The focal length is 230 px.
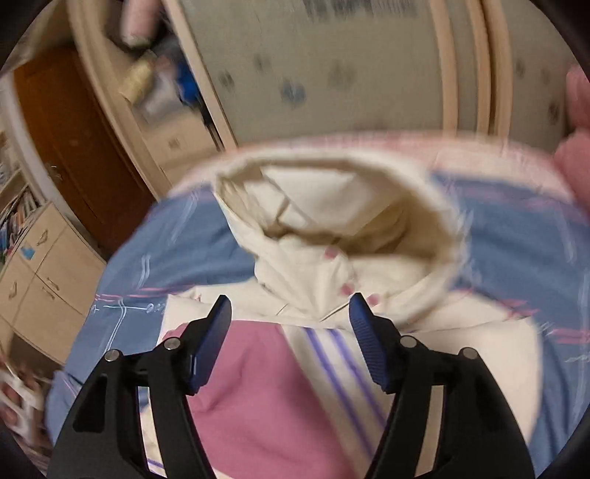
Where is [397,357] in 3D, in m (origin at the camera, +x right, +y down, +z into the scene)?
(0.038, 0.042, 0.067)

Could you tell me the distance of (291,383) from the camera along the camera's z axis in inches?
6.19

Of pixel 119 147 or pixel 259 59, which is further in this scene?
pixel 119 147

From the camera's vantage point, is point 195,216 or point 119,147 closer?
point 195,216

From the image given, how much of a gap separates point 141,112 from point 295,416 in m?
1.280

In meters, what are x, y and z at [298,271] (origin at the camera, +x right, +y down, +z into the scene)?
(0.007, 0.034, 0.248)

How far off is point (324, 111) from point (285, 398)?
28.63 inches

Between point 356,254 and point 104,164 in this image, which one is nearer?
point 356,254

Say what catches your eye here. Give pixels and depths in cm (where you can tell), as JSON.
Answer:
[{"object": "hood", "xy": [332, 228]}, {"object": "folded sleeve", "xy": [258, 387], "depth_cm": 15.5}, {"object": "brown door", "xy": [74, 147]}]

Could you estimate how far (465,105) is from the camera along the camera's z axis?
18.34 inches

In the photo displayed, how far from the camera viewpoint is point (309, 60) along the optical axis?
51.0cm

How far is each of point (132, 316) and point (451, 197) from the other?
625 mm

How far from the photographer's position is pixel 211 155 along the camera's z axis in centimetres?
92.2

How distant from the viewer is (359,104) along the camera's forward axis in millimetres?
583

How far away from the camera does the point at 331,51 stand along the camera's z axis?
472 millimetres

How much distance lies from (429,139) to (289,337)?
615 mm

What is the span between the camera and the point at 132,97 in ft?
2.323

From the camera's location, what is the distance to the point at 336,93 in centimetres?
57.4
